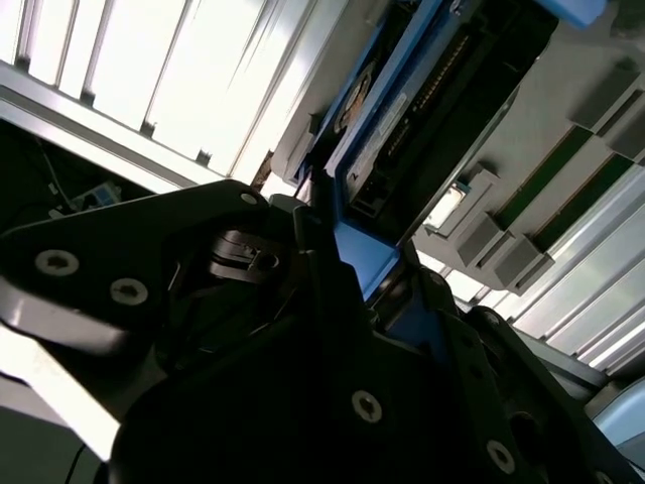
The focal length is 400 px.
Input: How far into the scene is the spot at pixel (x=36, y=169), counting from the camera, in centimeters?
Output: 112.7 centimeters
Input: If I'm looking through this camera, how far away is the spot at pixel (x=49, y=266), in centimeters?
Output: 6.4 centimeters
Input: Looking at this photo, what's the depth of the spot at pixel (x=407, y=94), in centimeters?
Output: 12.1 centimeters
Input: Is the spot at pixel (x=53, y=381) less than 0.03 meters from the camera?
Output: no
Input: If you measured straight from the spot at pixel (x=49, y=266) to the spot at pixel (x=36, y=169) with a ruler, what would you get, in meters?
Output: 1.328 meters
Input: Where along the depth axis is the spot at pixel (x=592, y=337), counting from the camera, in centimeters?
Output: 34.5 centimeters
